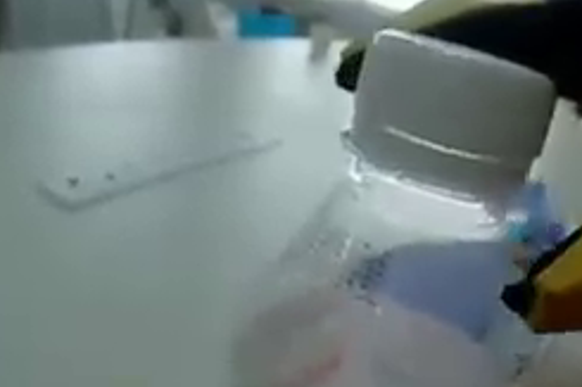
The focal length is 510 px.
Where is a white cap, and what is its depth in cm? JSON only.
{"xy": [450, 115], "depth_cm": 6.8}
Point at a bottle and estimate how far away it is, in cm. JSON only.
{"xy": [364, 362], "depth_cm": 8.0}
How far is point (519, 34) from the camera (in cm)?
10.1
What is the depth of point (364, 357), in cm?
8.0
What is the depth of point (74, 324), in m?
0.23
